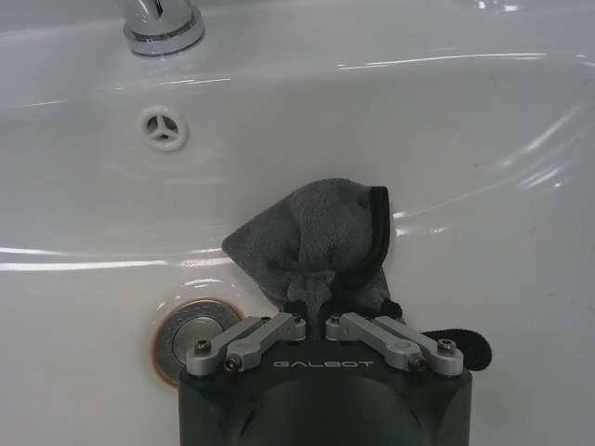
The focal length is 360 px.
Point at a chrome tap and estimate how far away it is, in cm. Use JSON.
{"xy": [162, 27], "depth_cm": 23.1}
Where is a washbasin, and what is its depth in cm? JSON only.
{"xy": [453, 104], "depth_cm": 22.3}
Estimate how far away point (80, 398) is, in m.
0.25
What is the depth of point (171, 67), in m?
0.23
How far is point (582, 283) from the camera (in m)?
0.23
